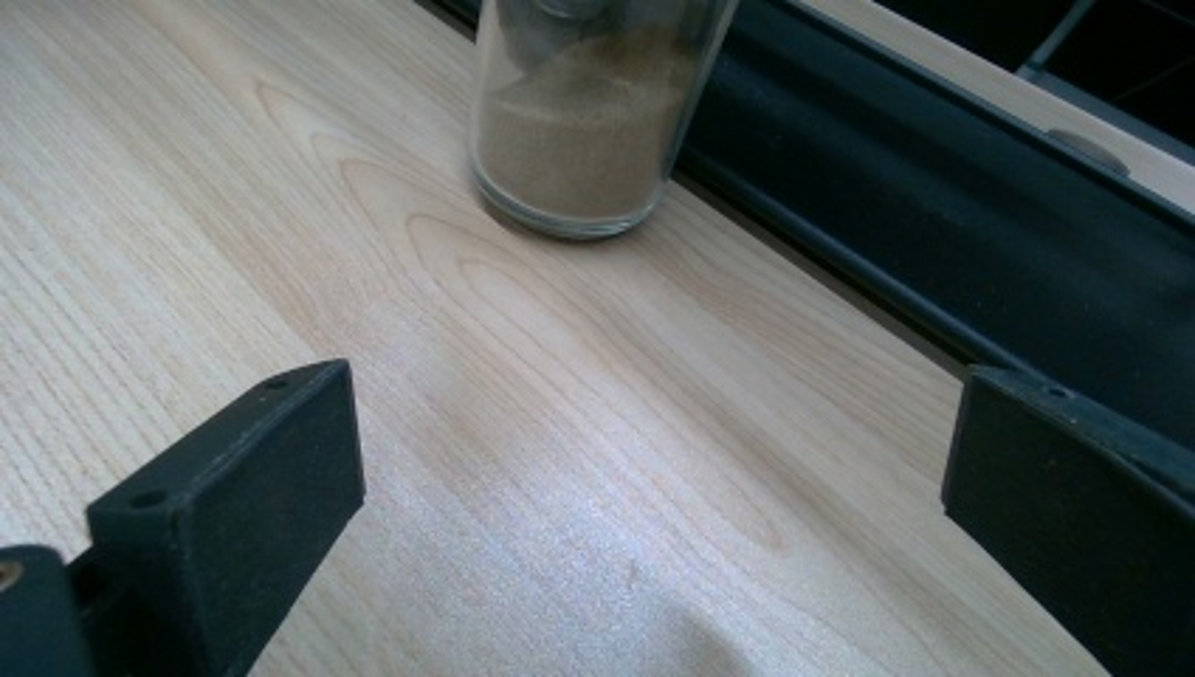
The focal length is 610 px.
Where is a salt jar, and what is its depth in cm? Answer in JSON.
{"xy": [590, 63], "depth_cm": 13.9}
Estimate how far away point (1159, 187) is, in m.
0.357
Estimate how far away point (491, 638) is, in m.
0.104
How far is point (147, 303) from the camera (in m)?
0.130
